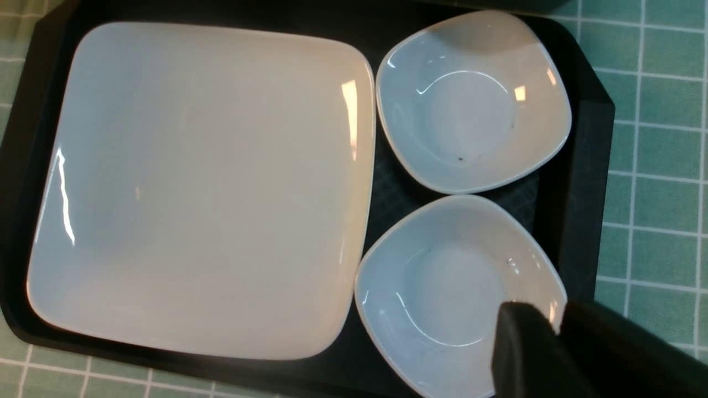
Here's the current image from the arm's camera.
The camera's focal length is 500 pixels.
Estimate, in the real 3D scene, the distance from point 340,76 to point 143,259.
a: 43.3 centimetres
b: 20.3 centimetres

b: 20.3 centimetres

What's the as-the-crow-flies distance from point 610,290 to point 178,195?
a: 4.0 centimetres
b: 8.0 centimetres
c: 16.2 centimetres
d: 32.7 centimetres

d: 32.7 centimetres

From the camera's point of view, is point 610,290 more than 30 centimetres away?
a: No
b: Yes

b: Yes

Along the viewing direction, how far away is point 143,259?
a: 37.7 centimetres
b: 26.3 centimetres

a: 37.7 centimetres

